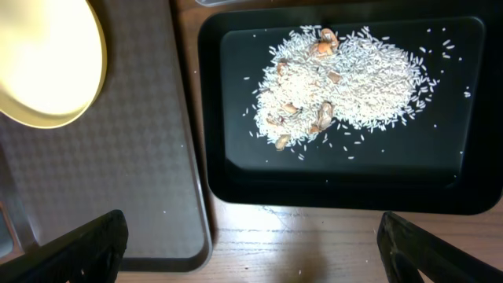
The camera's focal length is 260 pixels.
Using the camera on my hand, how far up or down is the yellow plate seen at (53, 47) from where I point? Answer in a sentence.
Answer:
In the gripper frame, the vertical correction needed to align with the yellow plate seen at (53, 47) is 1.9 inches up.
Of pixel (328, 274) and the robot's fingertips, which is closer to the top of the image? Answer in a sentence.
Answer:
The robot's fingertips are nearer the top of the image than pixel (328, 274).
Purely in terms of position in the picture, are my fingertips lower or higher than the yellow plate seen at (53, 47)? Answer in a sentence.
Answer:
In the picture, the fingertips appear lower than the yellow plate seen at (53, 47).
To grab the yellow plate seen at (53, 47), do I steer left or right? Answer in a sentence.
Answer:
Horizontally, the yellow plate seen at (53, 47) is offset from the gripper to the left.
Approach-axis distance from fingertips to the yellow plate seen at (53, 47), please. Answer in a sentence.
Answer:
The approach depth from the fingertips to the yellow plate seen at (53, 47) is about 9.6 inches.
